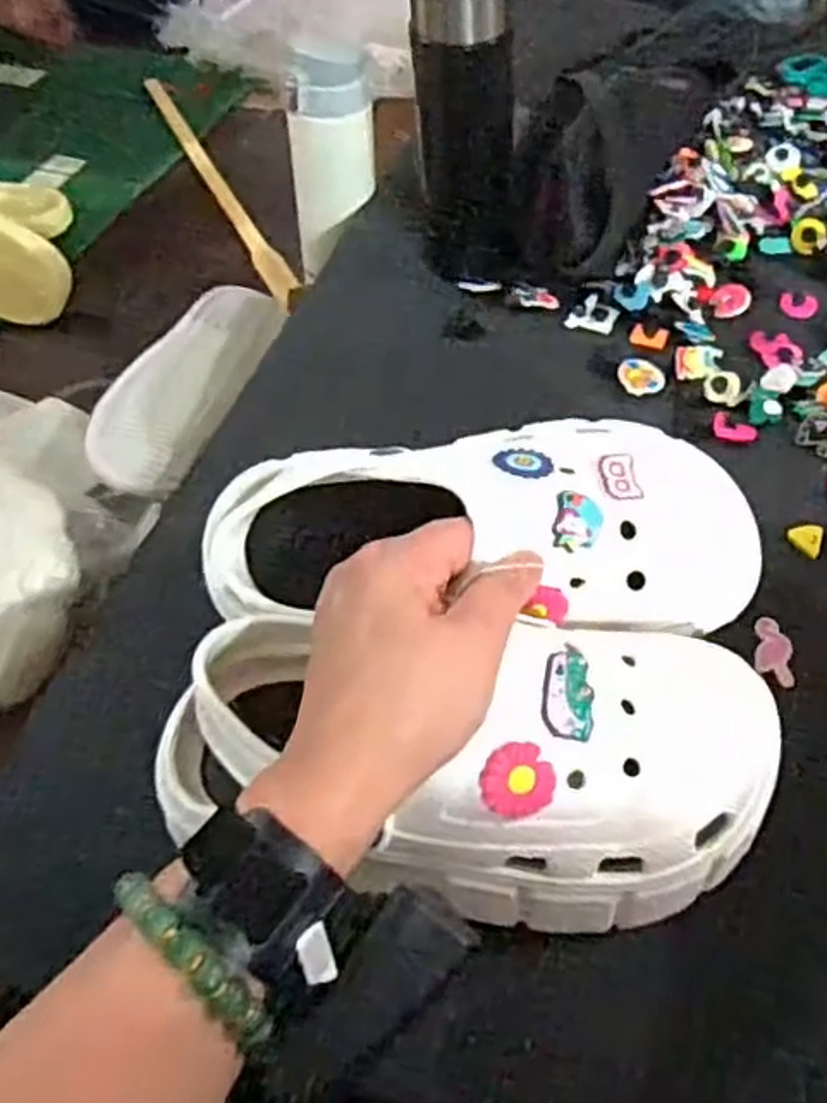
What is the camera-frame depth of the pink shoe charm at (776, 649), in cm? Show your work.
Opposite edges: (772, 618), (774, 684)
True size across the line of sight ≈ 3.4 cm
Size in the image = √((774 − 772)² + (684 − 618)²) = 66 px
Focal length ≈ 960 px
Depth = focal length × true size ÷ size in the image = 960 × 3.4 ÷ 66 = 49.5 cm
